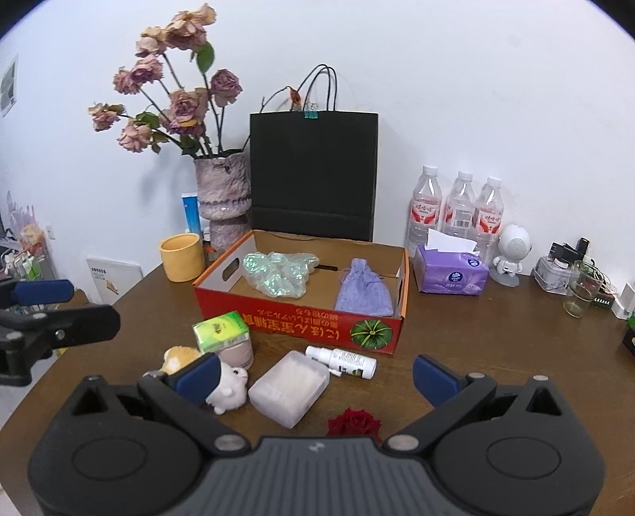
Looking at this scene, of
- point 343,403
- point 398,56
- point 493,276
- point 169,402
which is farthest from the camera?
point 493,276

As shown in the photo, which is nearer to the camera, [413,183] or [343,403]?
[343,403]

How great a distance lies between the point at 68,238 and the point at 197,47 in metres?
1.299

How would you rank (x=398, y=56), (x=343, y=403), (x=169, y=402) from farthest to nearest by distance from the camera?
(x=398, y=56) > (x=343, y=403) > (x=169, y=402)

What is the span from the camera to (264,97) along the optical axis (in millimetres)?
580

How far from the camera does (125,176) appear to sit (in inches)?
31.30

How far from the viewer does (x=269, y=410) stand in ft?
1.051

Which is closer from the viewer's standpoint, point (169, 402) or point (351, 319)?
point (169, 402)

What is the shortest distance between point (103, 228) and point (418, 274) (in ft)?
3.794

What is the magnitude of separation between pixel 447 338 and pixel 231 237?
0.525 metres

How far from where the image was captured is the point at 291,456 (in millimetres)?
51

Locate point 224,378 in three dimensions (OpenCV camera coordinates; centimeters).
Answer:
(-11.0, 10.9, 32.7)

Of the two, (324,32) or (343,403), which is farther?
(324,32)

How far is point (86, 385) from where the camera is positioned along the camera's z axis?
2.61 inches

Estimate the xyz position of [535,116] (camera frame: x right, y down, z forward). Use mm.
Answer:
(475, -373, 430)

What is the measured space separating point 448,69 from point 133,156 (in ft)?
3.011

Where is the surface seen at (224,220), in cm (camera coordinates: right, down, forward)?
(-21.9, -15.5, 66.1)

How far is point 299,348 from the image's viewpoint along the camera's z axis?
0.435 meters

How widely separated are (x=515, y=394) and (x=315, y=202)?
53.8 cm

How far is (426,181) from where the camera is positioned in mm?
563

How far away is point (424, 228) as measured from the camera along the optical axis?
0.594m

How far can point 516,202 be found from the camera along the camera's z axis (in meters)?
0.553

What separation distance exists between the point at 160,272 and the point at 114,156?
0.539 metres
